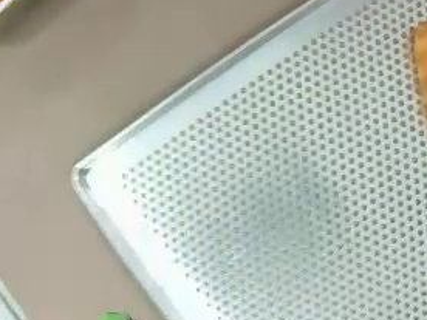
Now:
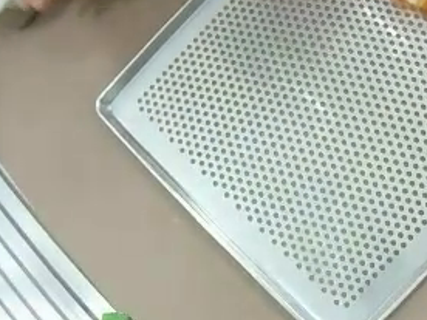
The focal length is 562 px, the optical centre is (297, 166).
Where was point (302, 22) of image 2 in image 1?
[327, 132]
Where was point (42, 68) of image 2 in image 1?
[10, 102]
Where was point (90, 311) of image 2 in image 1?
out of view
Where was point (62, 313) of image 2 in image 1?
out of view
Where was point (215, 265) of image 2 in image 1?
out of view
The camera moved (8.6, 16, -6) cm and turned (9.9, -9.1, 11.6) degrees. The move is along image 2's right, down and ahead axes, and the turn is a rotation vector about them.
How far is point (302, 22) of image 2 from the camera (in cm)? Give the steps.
Match in image 1: (327, 132)
Lens distortion: small
Without the rotation = (327, 132) rotated by (-9.9, 9.1, -11.6) degrees = (420, 215)
Parallax in y = 215 - 22 = 193 px
Pixels from centre = 215 - 166 = 49 px
Depth = (focal length × move down - pixels from centre × move ahead) / parallax = (562 × 16 - 49 × (-6)) / 193 = (8992 - (-294)) / 193 = 9286 / 193 = 48.1 cm
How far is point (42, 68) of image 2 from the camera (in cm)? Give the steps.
Match in image 1: (10, 102)
Lens distortion: too large to triangulate
Depth by eye ≈ 50.9 cm
